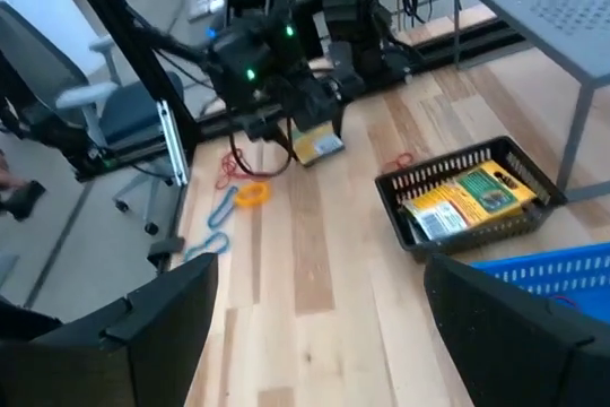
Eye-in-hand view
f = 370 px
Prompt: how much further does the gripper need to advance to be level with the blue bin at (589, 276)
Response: About 178 millimeters.

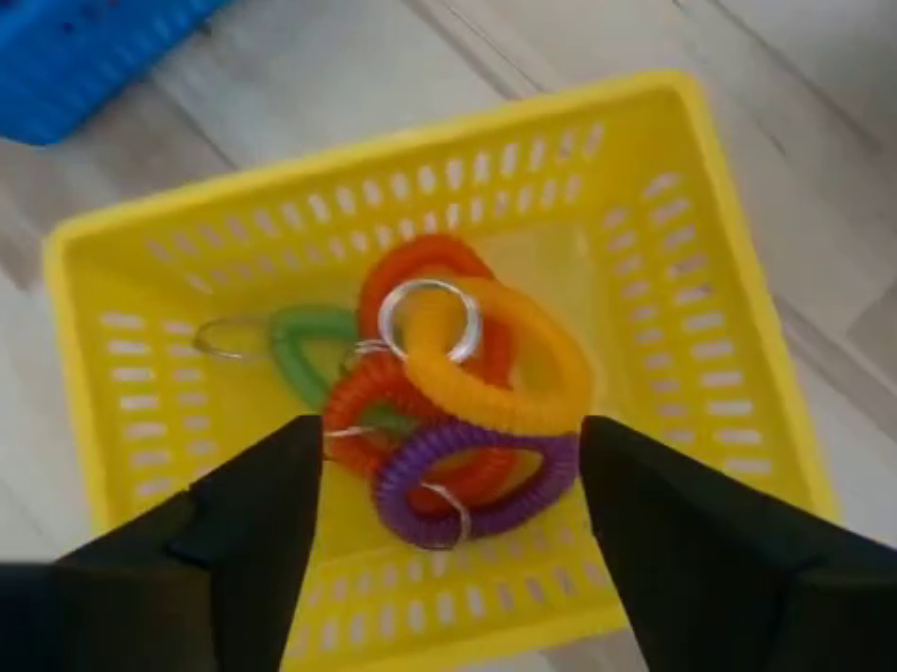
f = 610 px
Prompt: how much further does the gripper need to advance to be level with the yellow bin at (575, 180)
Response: About 75 millimeters.

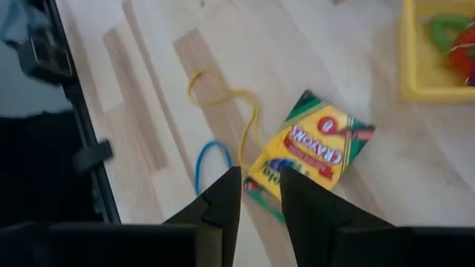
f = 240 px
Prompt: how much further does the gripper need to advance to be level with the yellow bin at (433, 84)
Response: About 117 millimeters.

